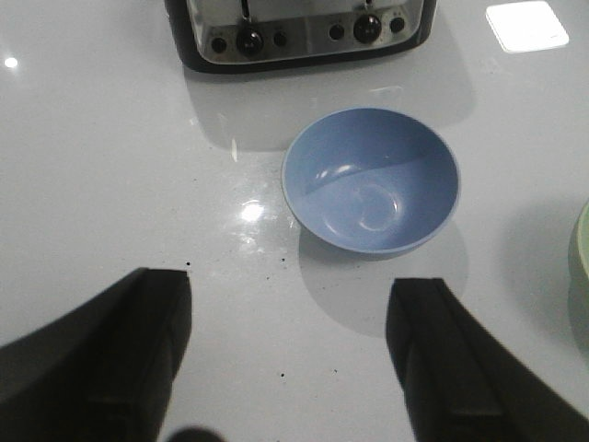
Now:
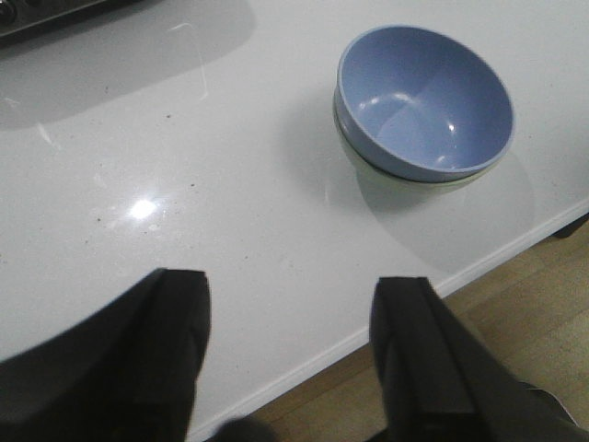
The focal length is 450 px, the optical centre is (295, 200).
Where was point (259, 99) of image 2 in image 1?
[465, 184]
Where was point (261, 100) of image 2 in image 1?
[467, 185]
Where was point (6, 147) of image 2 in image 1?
[217, 163]
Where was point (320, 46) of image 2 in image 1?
[543, 144]
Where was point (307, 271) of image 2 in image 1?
hidden
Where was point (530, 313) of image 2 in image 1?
out of view
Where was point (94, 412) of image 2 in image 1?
on the gripper
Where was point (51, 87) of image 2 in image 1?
[267, 117]
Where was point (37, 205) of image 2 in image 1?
[232, 227]
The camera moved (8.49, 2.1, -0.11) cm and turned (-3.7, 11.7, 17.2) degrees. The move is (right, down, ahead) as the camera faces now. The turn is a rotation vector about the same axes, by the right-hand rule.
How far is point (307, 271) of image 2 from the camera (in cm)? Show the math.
Match in image 1: hidden, so can't triangulate
Depth by eye ≈ 34.3 cm
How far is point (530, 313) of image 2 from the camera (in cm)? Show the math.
Match in image 1: out of view, so can't triangulate
Depth by eye ≈ 106.1 cm
